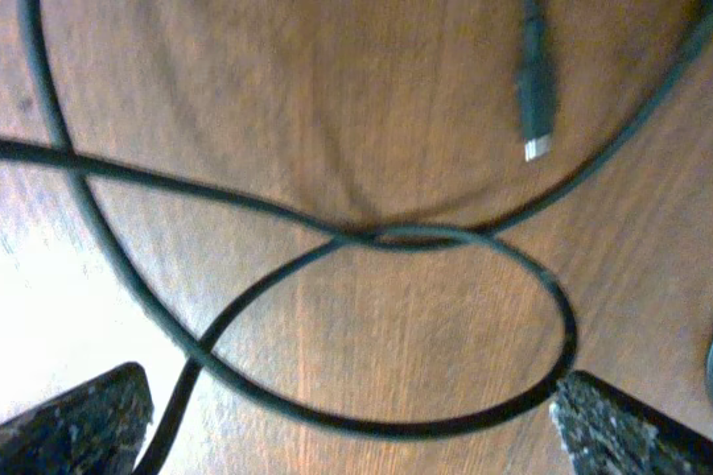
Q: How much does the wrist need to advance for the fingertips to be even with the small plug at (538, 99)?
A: Around 74 mm.
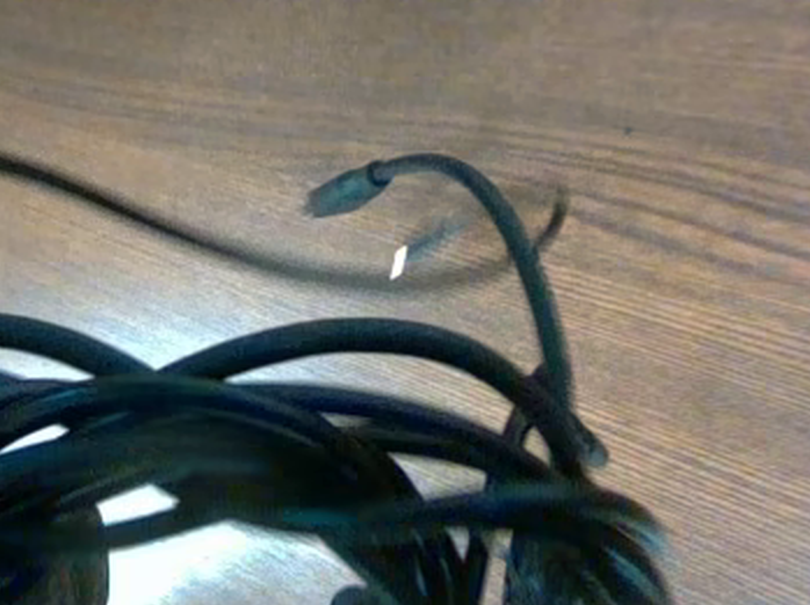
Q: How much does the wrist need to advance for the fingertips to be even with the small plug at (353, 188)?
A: Around 257 mm.
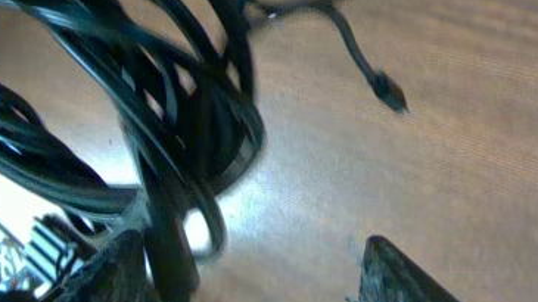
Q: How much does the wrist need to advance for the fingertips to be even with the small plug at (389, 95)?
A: Around 254 mm.
